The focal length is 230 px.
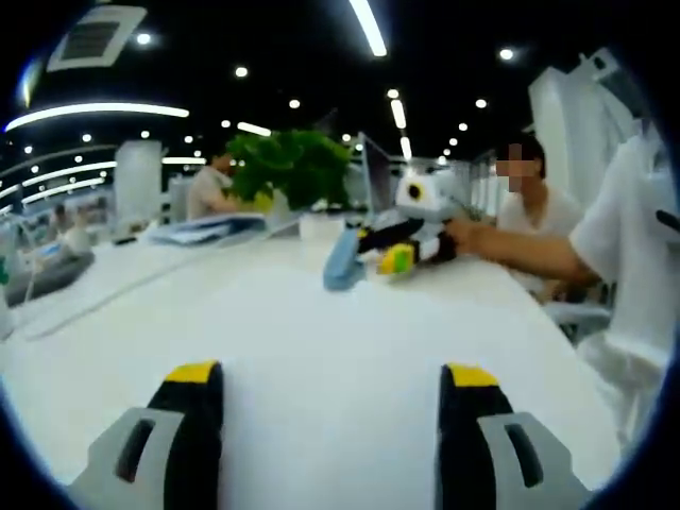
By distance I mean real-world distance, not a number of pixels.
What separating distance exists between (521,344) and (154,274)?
434mm

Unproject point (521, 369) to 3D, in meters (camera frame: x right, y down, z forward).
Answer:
(0.121, 0.071, 0.103)

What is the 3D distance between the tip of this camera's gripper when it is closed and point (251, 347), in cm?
5.9

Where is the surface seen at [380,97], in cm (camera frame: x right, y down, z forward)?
(73.7, -301.8, 329.3)

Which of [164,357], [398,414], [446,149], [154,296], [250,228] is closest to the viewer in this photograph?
[398,414]

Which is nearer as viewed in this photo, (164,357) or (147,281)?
(164,357)

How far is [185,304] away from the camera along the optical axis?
0.183 m

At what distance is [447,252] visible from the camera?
331 mm

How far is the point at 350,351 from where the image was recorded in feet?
0.459

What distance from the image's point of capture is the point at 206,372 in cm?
8.5

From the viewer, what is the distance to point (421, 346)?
0.466ft

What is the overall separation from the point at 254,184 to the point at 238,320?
0.402 meters

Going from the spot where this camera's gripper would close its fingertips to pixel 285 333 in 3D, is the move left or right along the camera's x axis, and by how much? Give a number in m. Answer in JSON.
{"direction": "left", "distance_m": 0.038}

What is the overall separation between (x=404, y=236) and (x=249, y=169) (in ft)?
1.212

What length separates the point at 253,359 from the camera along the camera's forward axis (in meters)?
0.126

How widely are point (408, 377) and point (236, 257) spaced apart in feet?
1.038

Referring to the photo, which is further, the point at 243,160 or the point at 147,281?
the point at 243,160

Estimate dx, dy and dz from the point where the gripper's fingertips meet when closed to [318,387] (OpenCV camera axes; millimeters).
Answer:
(-9, 16, -15)

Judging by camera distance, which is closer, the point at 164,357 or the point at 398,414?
the point at 398,414

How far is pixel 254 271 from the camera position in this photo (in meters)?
0.282

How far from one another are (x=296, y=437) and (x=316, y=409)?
19mm

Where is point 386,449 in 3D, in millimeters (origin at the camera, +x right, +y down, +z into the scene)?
(19, 79, 70)

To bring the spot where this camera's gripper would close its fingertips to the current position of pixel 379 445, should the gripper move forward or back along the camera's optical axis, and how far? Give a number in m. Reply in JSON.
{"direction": "back", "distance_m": 0.051}

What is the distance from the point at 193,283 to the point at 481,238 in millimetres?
430

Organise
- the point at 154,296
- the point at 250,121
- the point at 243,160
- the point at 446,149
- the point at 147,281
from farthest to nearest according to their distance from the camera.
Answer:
the point at 446,149
the point at 250,121
the point at 243,160
the point at 147,281
the point at 154,296

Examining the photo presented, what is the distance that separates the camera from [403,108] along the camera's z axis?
359.7 centimetres

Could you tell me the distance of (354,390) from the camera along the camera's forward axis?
0.350 ft
